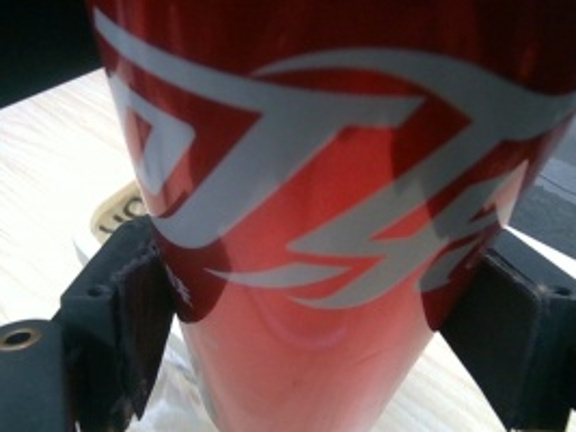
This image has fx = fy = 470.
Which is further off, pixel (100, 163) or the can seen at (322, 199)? pixel (100, 163)
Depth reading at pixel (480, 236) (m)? about 0.063 m
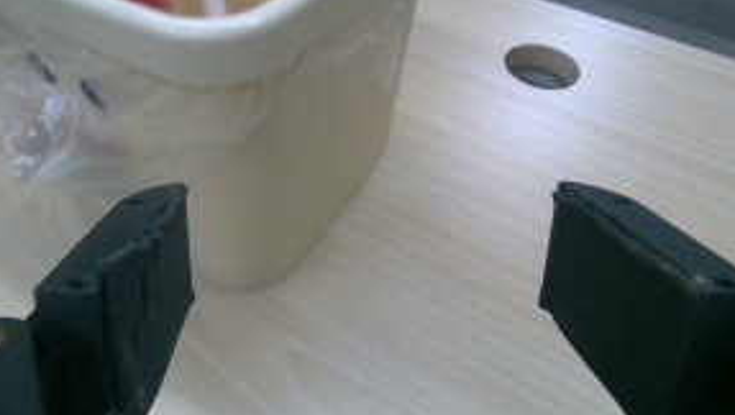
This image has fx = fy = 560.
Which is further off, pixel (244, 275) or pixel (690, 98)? pixel (690, 98)
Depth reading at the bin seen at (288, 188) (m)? about 0.216 m
